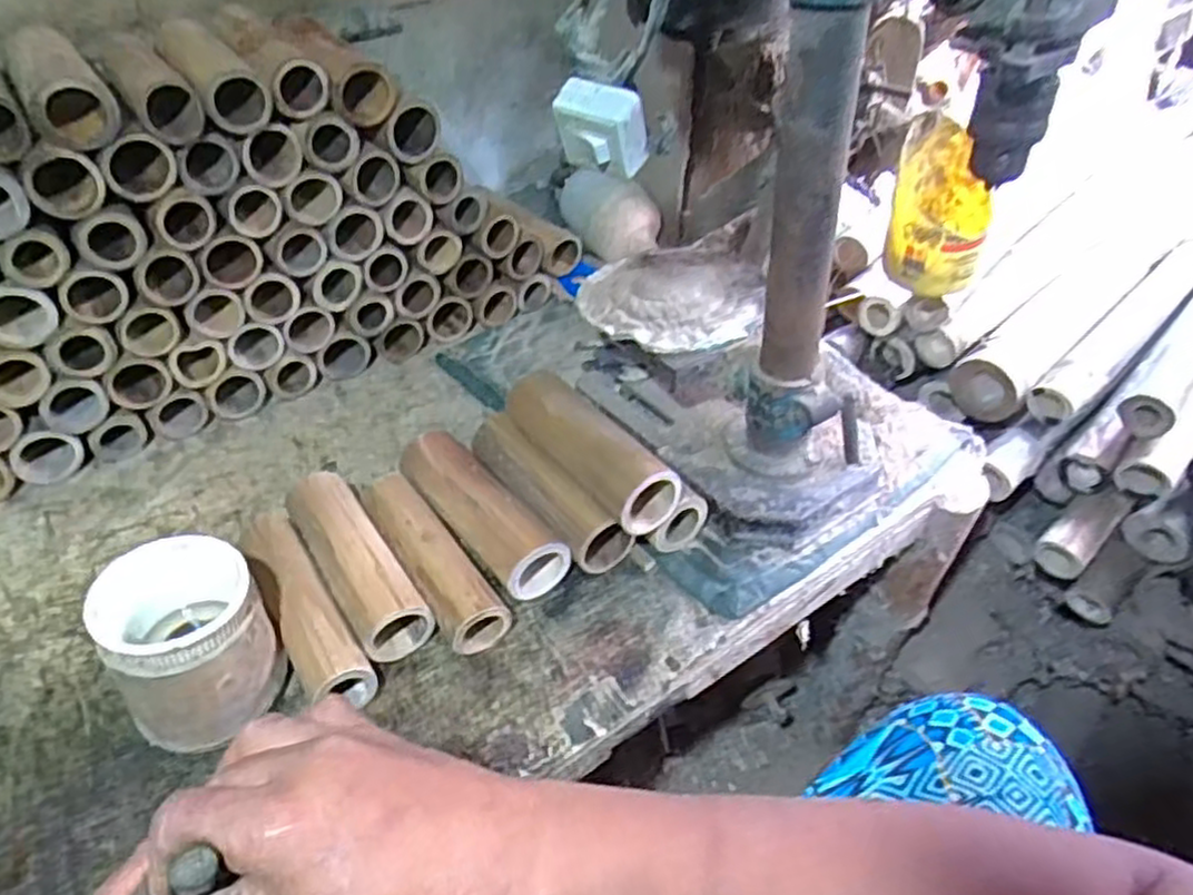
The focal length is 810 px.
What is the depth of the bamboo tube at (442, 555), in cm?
66.2
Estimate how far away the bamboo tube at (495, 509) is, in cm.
68.9
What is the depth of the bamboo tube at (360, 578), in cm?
65.5
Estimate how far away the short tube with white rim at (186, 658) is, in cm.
55.7
